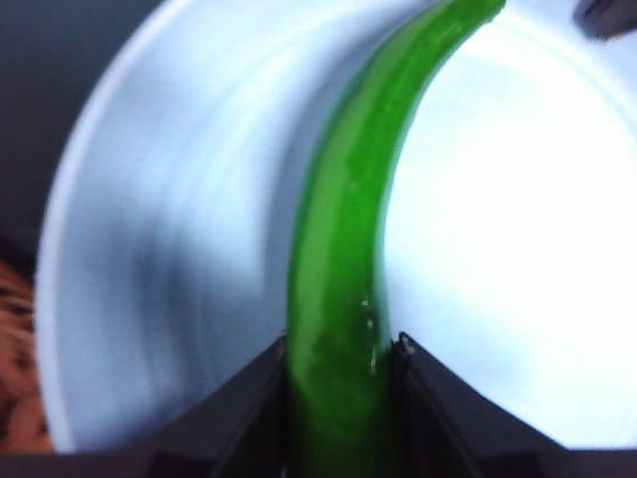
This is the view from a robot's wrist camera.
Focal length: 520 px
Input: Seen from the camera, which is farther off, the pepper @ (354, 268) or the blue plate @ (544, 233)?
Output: The blue plate is further.
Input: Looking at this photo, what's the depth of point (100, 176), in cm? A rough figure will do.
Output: Close to 13 centimetres.
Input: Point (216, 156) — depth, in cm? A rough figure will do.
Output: The camera is 16 centimetres from point (216, 156).
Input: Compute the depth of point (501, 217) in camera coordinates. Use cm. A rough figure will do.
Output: About 18 centimetres from the camera.
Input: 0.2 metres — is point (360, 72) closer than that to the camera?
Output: Yes.
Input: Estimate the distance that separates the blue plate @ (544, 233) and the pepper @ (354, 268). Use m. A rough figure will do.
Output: I'd say 0.10 metres.
